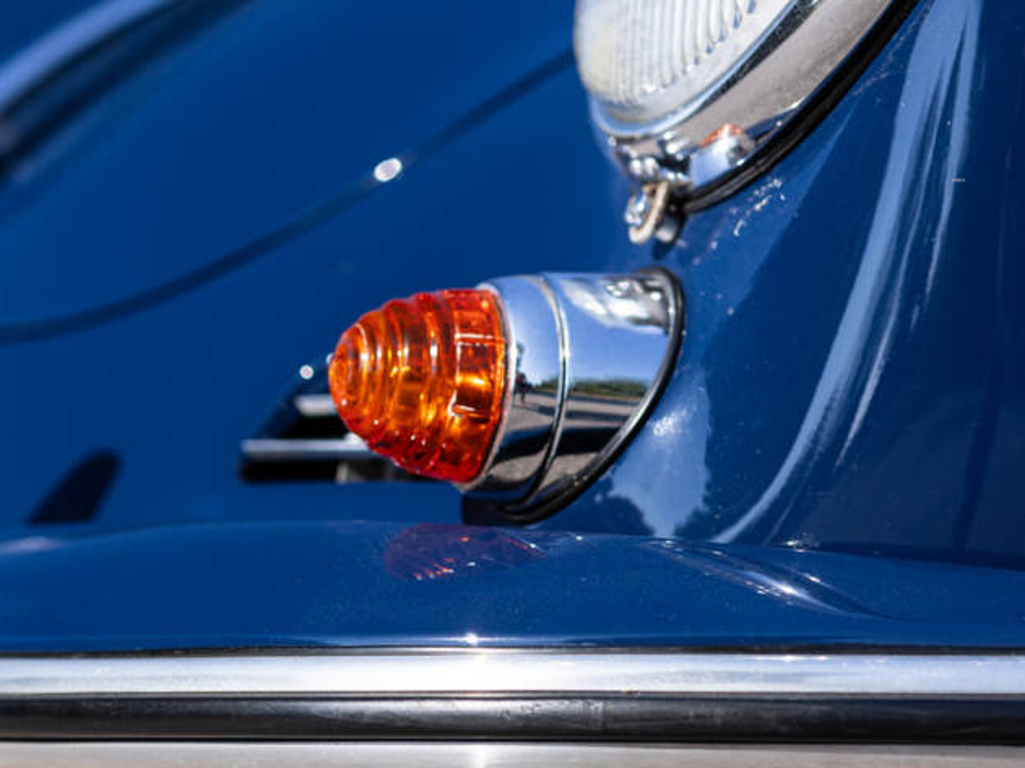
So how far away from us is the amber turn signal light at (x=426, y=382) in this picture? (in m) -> Depth: 0.91 metres.
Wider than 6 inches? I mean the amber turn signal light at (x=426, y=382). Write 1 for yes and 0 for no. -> 0
